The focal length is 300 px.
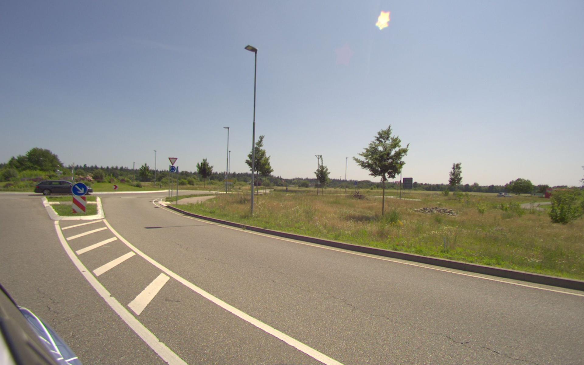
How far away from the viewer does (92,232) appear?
9.92m

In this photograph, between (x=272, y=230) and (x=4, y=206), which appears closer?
(x=272, y=230)

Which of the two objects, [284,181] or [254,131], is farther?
[284,181]

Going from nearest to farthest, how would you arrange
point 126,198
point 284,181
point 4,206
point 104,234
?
1. point 104,234
2. point 4,206
3. point 126,198
4. point 284,181

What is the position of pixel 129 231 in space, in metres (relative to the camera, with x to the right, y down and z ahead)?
(-5.52, 1.70, 10.60)

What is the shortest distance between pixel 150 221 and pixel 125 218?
180 centimetres

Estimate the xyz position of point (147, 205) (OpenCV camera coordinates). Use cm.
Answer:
(-1087, 182, 2355)

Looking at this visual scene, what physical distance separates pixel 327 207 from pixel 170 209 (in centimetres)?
1095

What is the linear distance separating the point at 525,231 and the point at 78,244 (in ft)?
52.5

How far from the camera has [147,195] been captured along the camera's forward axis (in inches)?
1413

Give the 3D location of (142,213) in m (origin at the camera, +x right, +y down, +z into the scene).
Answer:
(-8.36, 1.81, 17.52)

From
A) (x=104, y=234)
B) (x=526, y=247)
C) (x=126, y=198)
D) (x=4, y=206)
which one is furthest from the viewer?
(x=126, y=198)

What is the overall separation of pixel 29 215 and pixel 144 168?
57.6 m

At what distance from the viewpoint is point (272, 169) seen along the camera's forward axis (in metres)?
37.9

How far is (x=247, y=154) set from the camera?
2483cm

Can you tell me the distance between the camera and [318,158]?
35906mm

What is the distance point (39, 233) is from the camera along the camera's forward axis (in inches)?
374

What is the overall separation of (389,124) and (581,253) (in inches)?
359

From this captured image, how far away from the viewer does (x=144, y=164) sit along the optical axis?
2741 inches

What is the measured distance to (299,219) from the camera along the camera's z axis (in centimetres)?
1348

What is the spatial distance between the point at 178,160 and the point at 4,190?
18736 millimetres

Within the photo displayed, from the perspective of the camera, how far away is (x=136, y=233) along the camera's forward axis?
10.2m

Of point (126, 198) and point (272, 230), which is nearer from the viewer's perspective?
point (272, 230)
